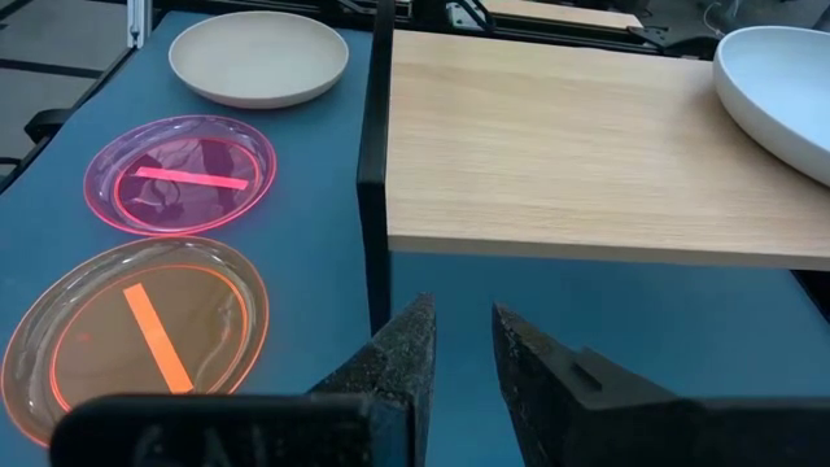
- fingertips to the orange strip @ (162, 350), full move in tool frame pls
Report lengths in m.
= 0.181 left; 0.114 down; 0.138 forward
